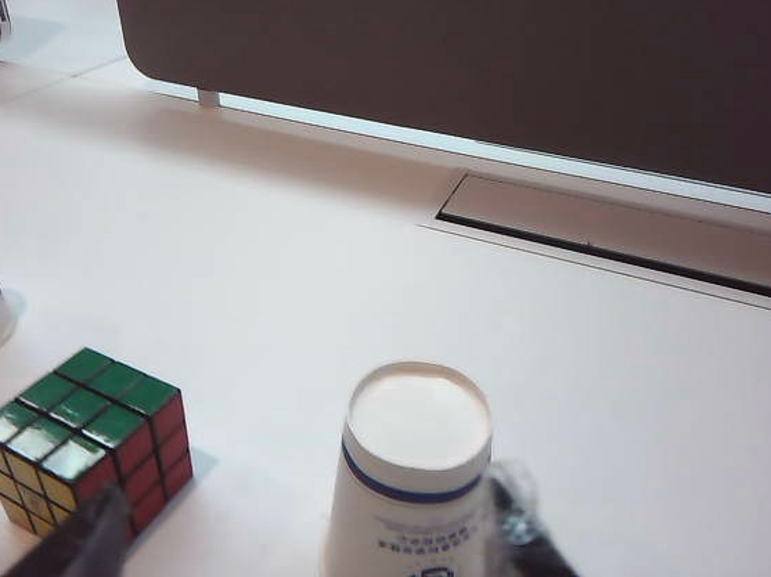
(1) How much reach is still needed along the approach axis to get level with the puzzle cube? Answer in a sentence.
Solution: Looking down the gripper's axis, the fingertips are behind the puzzle cube by 11.3 cm.
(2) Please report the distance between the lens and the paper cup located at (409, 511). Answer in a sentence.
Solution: The range from the camera to the paper cup located at (409, 511) is 21.4 cm.
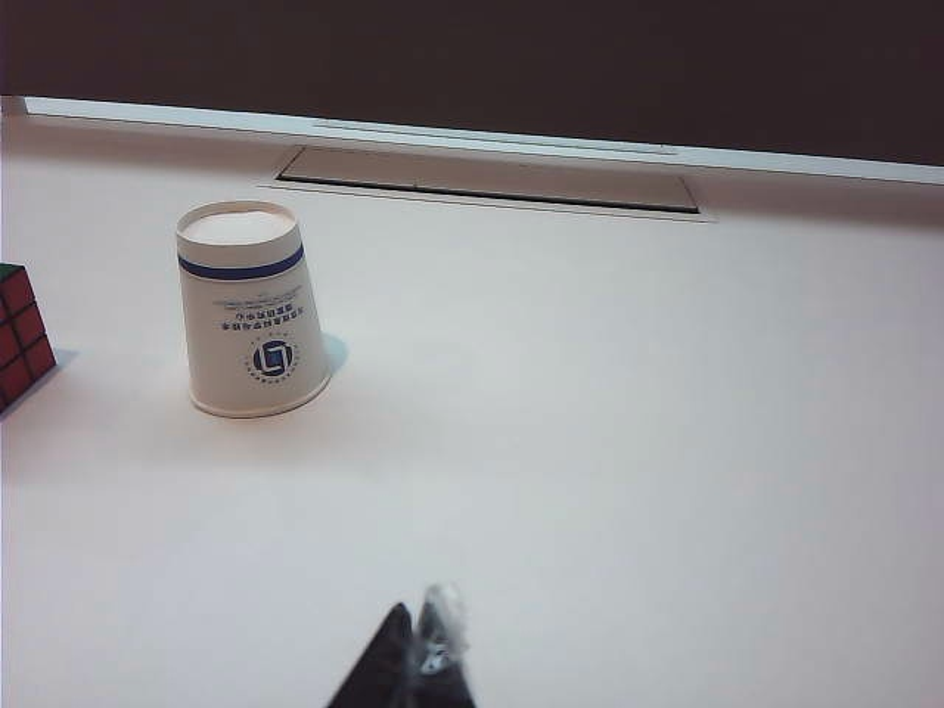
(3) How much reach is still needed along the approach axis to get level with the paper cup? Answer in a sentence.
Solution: Looking down the gripper's axis, the fingertips are behind the paper cup by 20.3 cm.
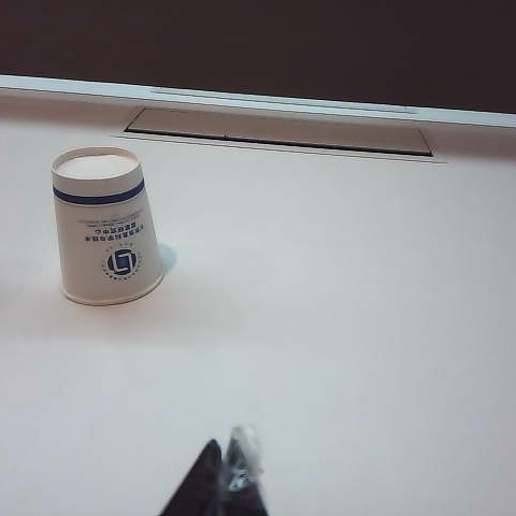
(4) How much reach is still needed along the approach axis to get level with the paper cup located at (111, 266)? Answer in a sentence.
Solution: Looking down the gripper's axis, the fingertips are behind the paper cup by 20.2 cm.
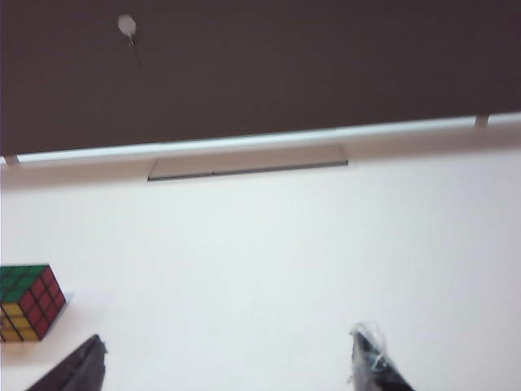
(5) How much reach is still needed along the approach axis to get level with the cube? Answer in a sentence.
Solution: Looking down the gripper's axis, the fingertips are behind the cube by 20.0 cm.
